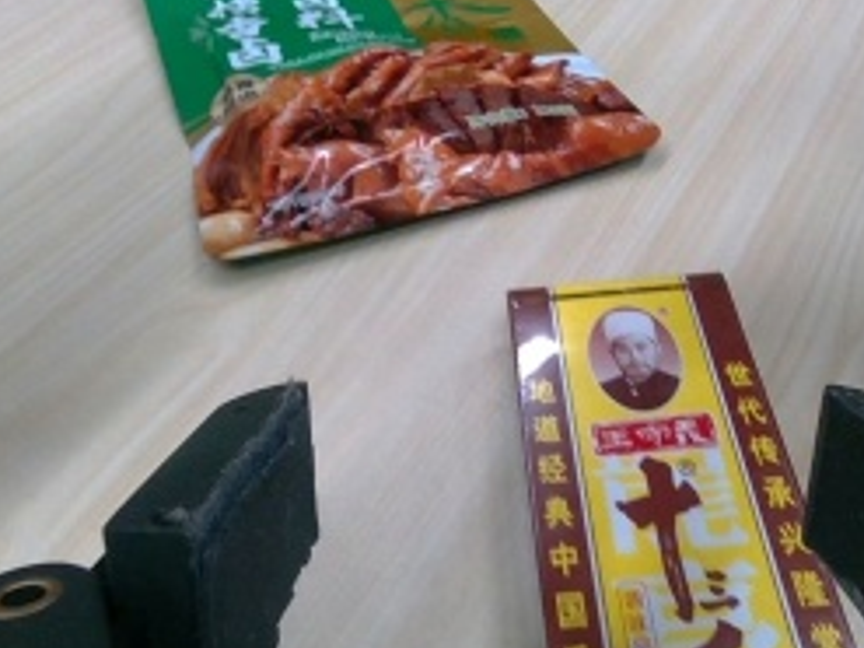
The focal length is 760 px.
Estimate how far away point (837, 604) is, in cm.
14.7
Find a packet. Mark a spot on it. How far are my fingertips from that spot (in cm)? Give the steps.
Where the fingertips would meet: pixel (561, 436), depth: about 11.4 cm
Packet: pixel (390, 99), depth: about 28.1 cm
Ahead = object depth - fingertip depth = 28.1 - 11.4 = 16.7 cm
Right of the fingertips: about -4.9 cm
Down from the fingertips: about -11.3 cm
Straight-line distance = sqrt(ahead^2 + right^2 + down^2) = sqrt(16.7^2 + (-4.9)^2 + (-11.3)^2) = 20.8 cm
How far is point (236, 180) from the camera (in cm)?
26.4
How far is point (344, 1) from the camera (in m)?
0.338
